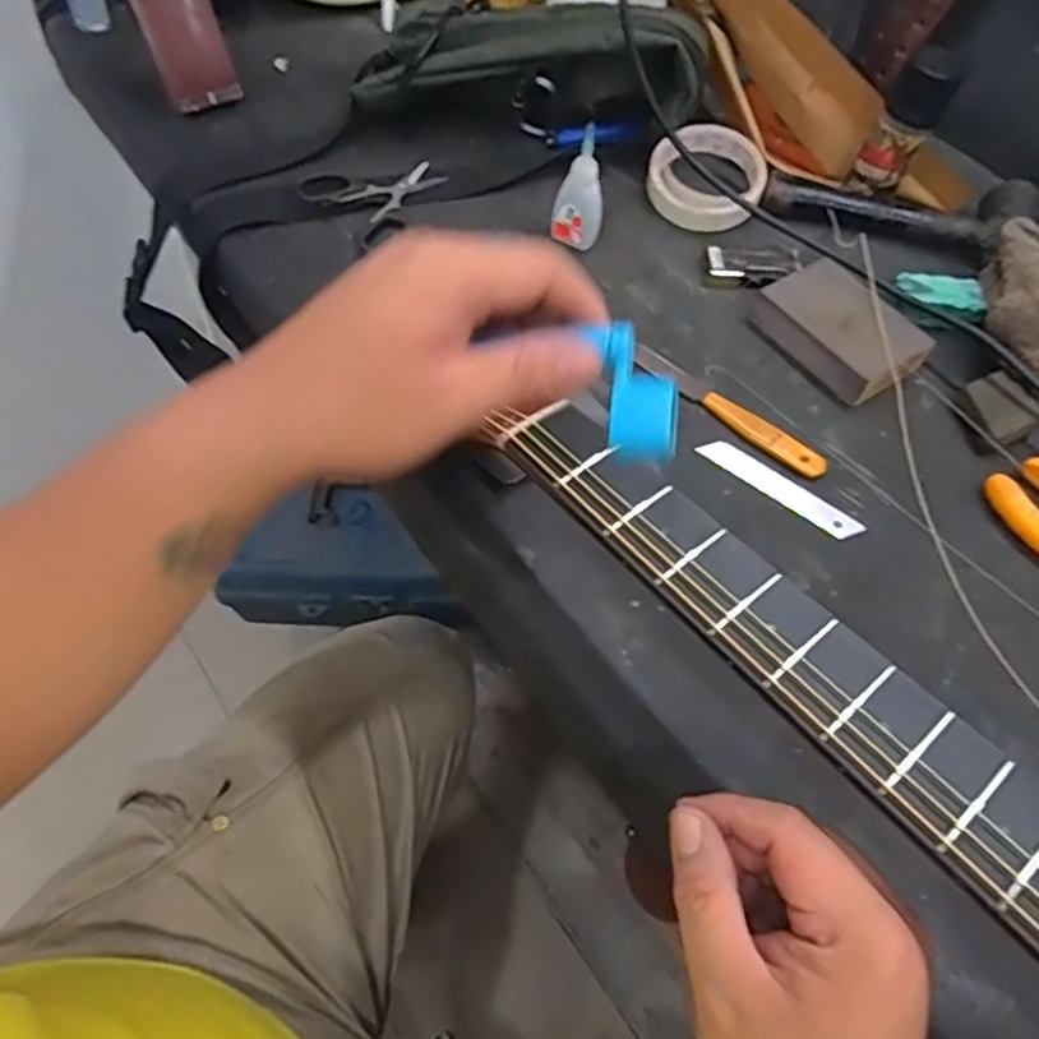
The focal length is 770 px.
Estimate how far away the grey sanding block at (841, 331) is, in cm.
52.4
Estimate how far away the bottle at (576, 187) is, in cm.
54.1
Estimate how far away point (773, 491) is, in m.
0.466
